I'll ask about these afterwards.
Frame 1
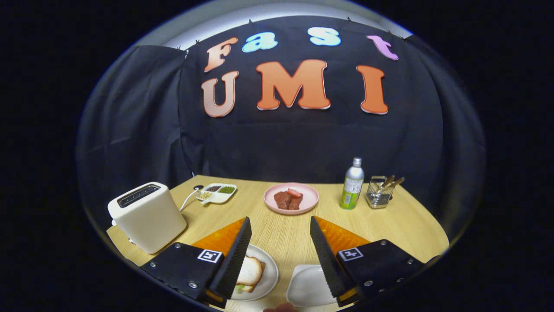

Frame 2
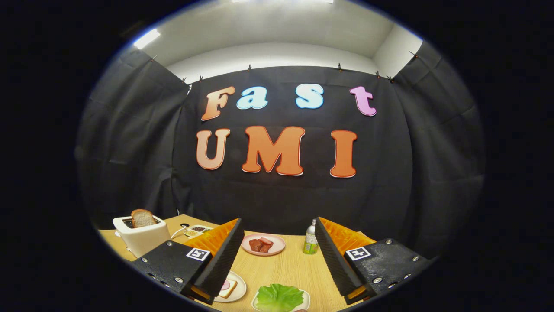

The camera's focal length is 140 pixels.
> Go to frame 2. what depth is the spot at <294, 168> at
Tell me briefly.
Depth: 80.4 centimetres.
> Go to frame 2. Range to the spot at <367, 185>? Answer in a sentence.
That's 72.9 centimetres.
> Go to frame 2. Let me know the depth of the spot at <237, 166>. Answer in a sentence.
It's roughly 87.8 centimetres from the lens.
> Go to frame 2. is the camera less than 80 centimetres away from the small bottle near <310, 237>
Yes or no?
yes
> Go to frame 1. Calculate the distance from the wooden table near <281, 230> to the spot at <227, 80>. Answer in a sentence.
I get 91.7 centimetres.
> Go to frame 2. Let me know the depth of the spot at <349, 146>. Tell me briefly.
Looks like 76.6 centimetres.
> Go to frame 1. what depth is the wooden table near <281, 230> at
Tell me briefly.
Looks like 36.4 centimetres.
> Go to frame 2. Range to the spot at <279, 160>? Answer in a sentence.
The depth is 82.6 centimetres.
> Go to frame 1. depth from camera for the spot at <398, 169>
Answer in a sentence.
That's 58.8 centimetres.
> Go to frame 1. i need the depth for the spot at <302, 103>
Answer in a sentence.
I'd say 63.3 centimetres.
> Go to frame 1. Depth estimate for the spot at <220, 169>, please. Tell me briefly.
Somewhere near 95.8 centimetres.
